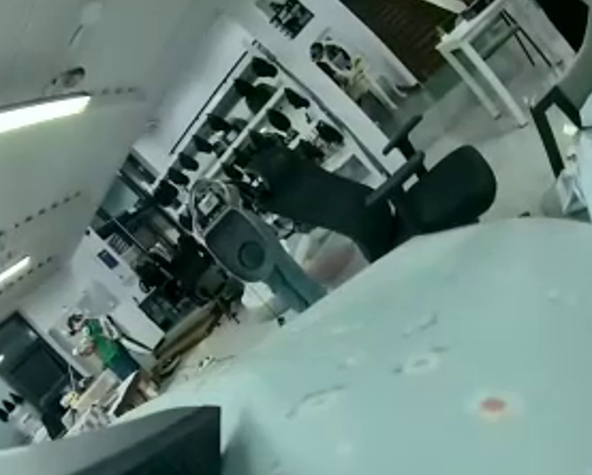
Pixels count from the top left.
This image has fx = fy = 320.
The spot at pixel (187,347) — depth?
4.18m.

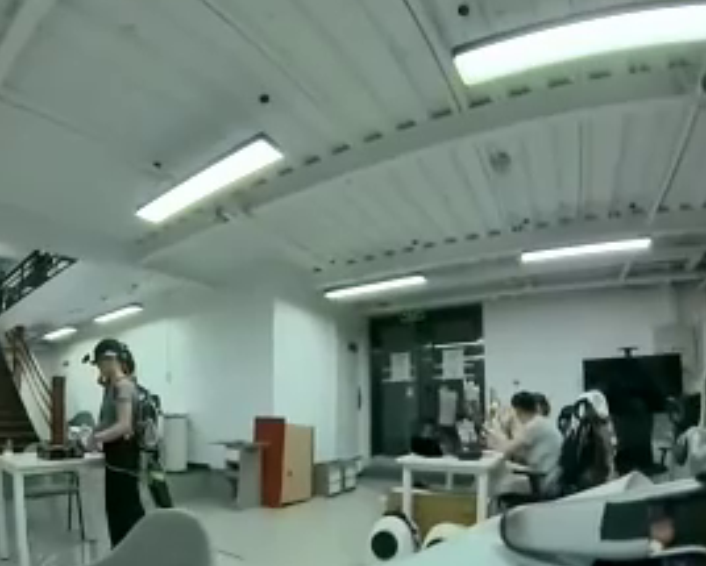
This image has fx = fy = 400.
The spot at pixel (507,383) — depth?
4.98m.

